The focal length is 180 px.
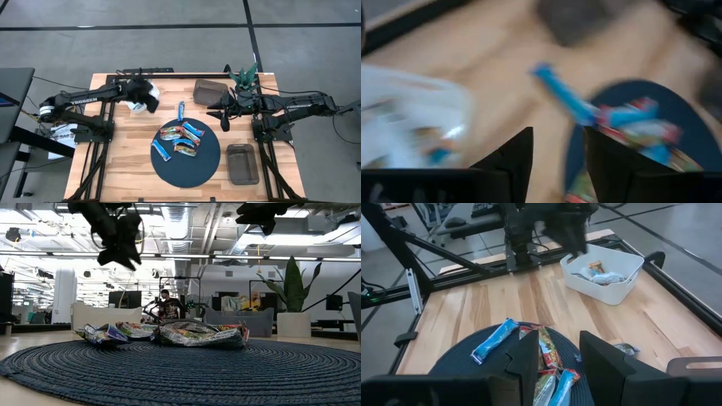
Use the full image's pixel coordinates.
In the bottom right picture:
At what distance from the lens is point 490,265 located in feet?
2.32

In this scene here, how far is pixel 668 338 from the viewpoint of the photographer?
388 mm

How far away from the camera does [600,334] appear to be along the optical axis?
0.42 meters

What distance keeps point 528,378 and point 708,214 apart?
392.7cm

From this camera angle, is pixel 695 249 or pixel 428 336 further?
pixel 695 249

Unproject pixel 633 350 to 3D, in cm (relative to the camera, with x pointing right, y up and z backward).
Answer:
(17.8, -8.6, -35.6)

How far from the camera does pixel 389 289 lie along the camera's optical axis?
687 millimetres

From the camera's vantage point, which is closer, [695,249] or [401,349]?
[401,349]

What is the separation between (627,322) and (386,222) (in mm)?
690

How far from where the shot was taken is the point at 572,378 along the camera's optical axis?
33.0 centimetres

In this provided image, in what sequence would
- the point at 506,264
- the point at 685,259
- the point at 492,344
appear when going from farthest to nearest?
the point at 685,259, the point at 506,264, the point at 492,344

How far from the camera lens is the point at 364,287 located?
0.66m

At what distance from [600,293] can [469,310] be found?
15.26 inches

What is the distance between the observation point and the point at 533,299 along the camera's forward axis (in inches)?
21.68

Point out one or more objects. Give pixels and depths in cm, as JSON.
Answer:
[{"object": "white bin", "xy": [603, 287], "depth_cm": 45.8}]

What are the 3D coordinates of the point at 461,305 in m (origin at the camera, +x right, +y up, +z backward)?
(-0.260, 0.002, -0.585)

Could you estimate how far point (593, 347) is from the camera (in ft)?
0.27

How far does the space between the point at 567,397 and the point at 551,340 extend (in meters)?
0.14
